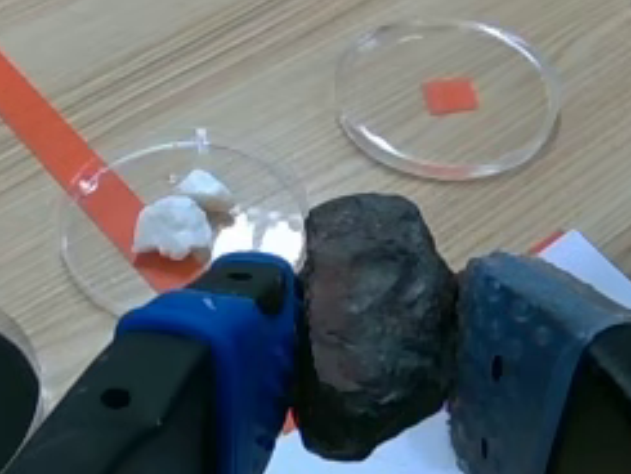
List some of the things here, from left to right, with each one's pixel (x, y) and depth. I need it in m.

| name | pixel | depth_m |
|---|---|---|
| white chunk | [173, 227] | 0.356 |
| white chunk | [199, 186] | 0.369 |
| clear petri dish | [269, 209] | 0.377 |
| clear petri dish | [421, 99] | 0.412 |
| orange tape strip | [446, 94] | 0.412 |

